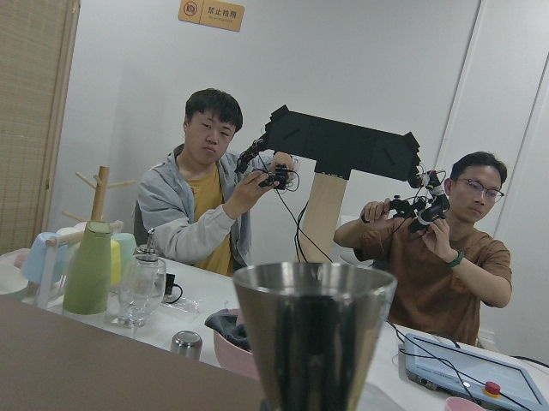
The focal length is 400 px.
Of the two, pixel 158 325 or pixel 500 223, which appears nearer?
pixel 158 325

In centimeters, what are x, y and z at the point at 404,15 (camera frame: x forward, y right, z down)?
(226.2, 73.6, -109.2)

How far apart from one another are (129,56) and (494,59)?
216.5 cm

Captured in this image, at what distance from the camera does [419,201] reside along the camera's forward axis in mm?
1242

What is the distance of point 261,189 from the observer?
1.359 metres

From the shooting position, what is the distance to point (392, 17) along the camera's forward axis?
89.46 inches

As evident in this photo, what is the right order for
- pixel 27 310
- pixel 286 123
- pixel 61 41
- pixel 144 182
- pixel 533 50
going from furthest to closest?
pixel 533 50
pixel 61 41
pixel 144 182
pixel 286 123
pixel 27 310

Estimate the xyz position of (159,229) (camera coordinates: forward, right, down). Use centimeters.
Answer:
(134.0, -38.8, 7.5)

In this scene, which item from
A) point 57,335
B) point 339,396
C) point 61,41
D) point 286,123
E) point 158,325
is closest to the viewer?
point 339,396

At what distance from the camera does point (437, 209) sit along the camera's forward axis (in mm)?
1135

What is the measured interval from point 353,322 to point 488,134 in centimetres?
240.9

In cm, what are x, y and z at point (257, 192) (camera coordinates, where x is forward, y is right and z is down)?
(135.4, -5.8, -5.3)

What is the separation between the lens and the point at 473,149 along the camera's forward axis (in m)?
2.258

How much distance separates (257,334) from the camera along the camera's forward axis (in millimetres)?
194

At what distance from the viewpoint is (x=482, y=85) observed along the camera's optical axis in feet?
7.291

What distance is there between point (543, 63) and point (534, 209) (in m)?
0.803

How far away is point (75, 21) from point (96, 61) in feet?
2.679

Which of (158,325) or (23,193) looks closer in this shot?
(158,325)

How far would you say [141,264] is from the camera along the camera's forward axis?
723mm

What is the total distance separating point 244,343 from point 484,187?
45.48 inches

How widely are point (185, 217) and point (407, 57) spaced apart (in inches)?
65.35

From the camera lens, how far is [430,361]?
0.937 m

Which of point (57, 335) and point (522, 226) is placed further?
point (522, 226)
